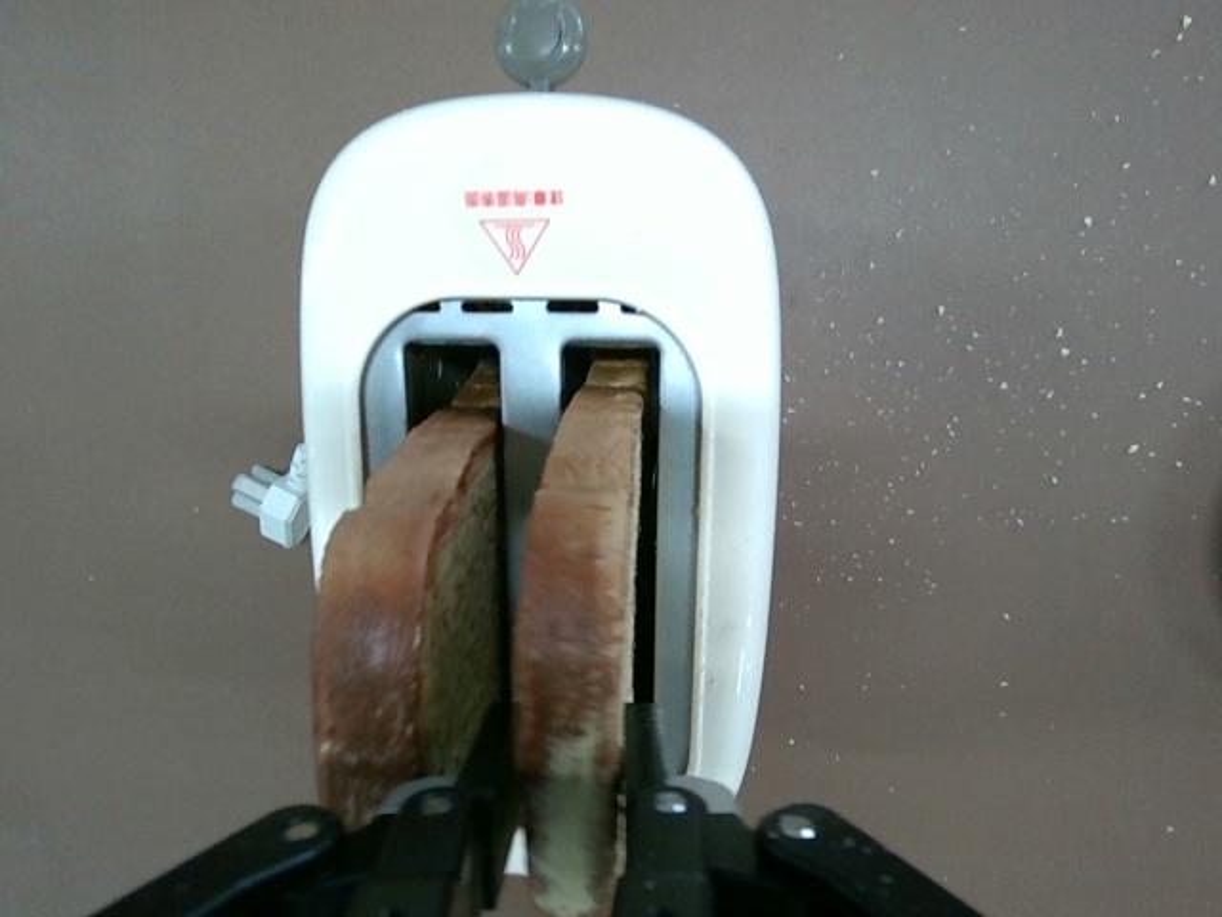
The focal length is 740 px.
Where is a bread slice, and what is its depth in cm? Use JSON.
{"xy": [579, 574], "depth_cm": 13.4}
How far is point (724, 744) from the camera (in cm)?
20.7
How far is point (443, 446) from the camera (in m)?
0.17
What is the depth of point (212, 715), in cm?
40.0
